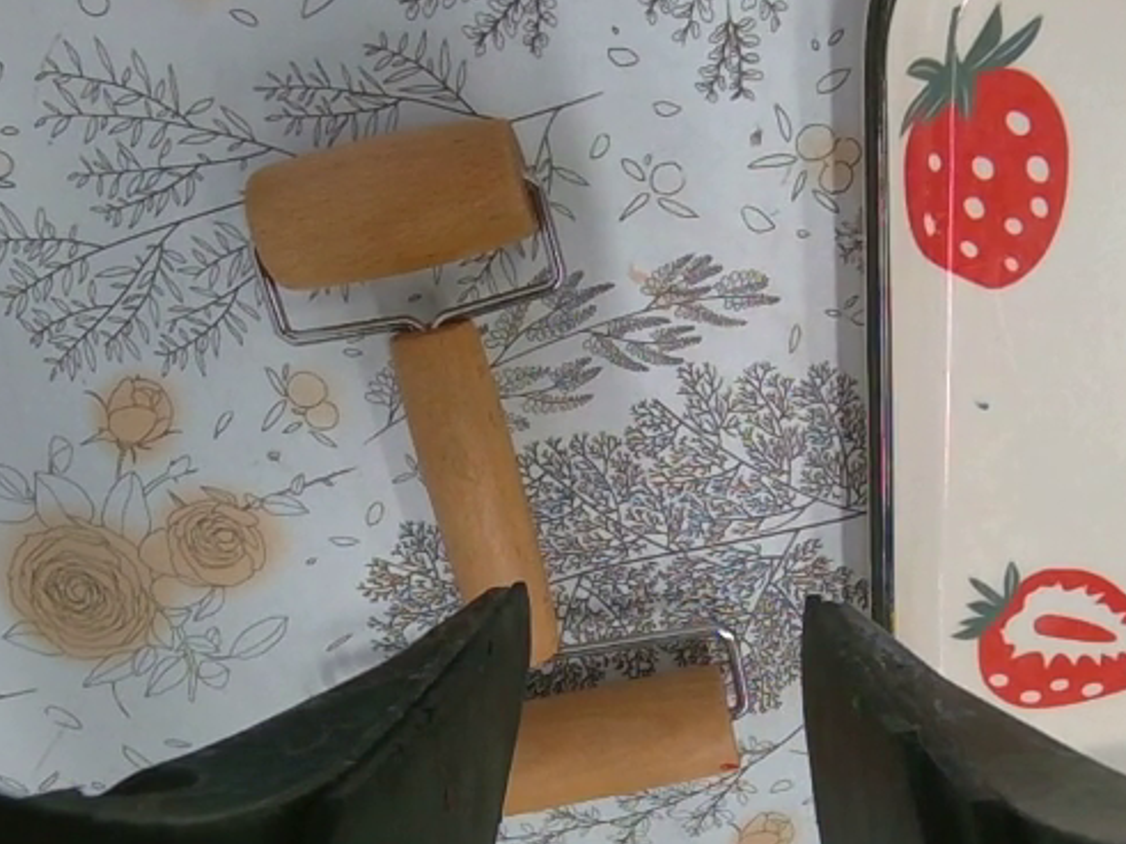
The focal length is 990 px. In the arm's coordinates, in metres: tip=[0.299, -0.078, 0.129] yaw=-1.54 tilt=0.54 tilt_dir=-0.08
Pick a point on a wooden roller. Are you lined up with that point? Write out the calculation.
Wooden roller: at (475, 487)
Where the gripper would land: (633, 418)
Offset right in the picture ~ -0.038 m
Offset up in the picture ~ -0.011 m
Picture right, in the arm's axes = (cos(yaw), sin(yaw)) = (cos(-1.54), sin(-1.54)) = (0.031, -1.000)
Picture up, in the arm's axes = (-sin(yaw), cos(yaw)) = (1.000, 0.031)
Move = offset right * picture right + offset up * picture up = -0.038 * (0.031, -1.000) + (-0.011) * (1.000, 0.031) = (-0.012, 0.038) m
New position = tip + move = (0.299, -0.078) + (-0.012, 0.038) = (0.287, -0.040) m
Length of the move = sqrt((-0.012)**2 + 0.038**2) = 0.040 m
Lined up (within 0.02 m)? 0.040 >= 0.02, so no
